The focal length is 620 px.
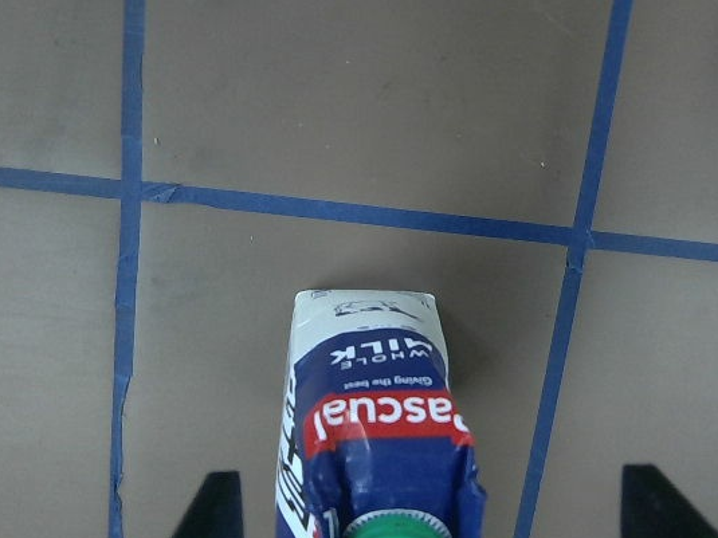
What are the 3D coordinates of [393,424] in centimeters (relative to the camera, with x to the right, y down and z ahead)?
(1.0, 4.3, 17.4)

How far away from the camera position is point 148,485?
0.361 metres

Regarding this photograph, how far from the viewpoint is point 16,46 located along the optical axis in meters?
0.301

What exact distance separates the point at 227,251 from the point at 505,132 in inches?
6.18

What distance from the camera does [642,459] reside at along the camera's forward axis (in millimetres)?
363

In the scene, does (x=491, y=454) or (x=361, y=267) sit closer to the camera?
(x=361, y=267)

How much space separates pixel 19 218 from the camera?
32.2 centimetres

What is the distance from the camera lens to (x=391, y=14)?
30.0 centimetres

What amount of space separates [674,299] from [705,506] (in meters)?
0.136

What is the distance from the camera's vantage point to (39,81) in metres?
0.305

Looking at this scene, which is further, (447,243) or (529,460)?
(529,460)

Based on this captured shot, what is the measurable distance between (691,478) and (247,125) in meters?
0.328

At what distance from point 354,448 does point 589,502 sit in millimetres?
259

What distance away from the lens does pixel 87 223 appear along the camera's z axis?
32.3cm

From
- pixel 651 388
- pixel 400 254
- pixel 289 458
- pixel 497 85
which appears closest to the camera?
pixel 289 458

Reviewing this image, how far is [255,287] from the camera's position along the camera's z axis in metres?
0.333

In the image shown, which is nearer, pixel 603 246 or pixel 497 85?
pixel 497 85

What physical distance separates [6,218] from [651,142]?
1.097 feet

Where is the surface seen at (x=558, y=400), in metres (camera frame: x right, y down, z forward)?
(0.114, 0.075, 0.352)

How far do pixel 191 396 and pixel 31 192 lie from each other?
0.440ft

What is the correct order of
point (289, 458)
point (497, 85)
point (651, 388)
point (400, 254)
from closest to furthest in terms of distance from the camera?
point (289, 458)
point (497, 85)
point (400, 254)
point (651, 388)

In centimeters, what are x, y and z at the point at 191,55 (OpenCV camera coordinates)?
(-8.2, -10.4, 30.3)

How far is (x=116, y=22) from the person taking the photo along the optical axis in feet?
0.980
